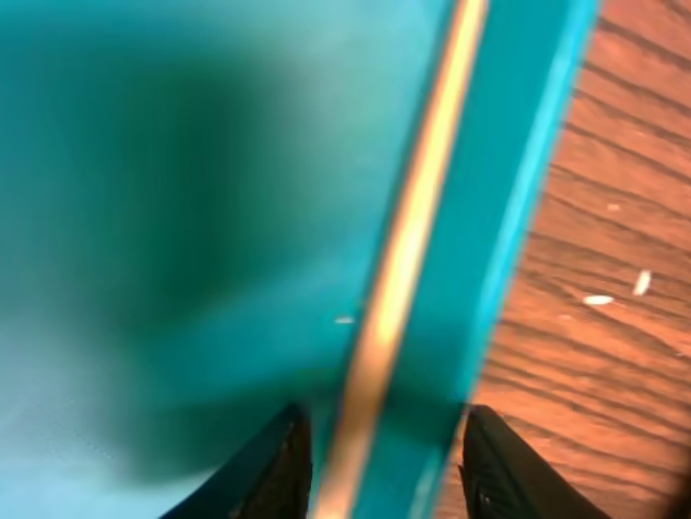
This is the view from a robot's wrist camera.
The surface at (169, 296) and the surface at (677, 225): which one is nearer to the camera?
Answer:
the surface at (169, 296)
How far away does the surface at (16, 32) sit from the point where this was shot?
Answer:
around 7.4 centimetres
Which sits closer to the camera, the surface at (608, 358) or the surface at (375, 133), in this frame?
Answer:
the surface at (375, 133)
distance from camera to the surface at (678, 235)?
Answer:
around 11.7 centimetres
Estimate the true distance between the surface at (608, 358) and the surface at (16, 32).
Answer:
around 14.3 centimetres
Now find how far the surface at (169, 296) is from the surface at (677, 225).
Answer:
around 12.4 centimetres
